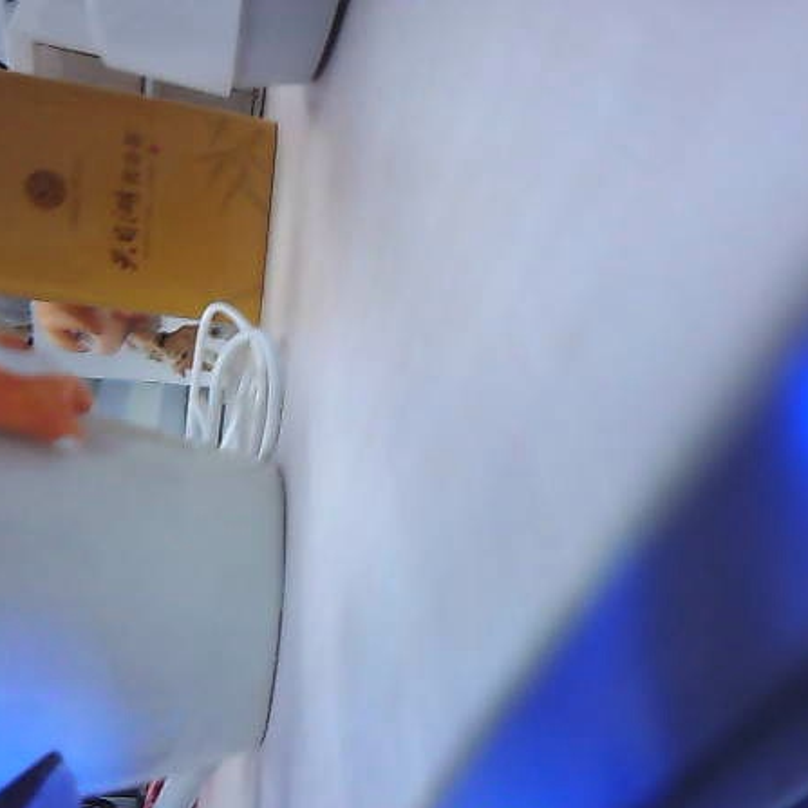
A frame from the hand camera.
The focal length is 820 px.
How far sideways must you move the gripper to be aligned with the yellow box at 49,190? In inches, please. Answer: Left by 6.0 inches
How much does the wrist need to advance for the fingertips to be even with the yellow box at 49,190? In inches, please. Answer: Approx. 9.7 inches
